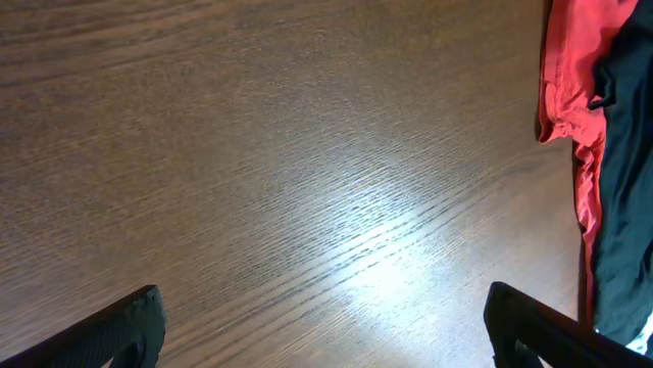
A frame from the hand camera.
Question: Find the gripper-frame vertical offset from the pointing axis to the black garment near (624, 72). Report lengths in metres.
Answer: Up 0.036 m.

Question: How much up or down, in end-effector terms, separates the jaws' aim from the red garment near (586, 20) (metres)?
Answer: Up 0.074 m.

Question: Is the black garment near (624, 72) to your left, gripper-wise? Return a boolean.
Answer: False

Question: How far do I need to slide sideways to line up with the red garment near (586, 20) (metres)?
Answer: Right 0.205 m.

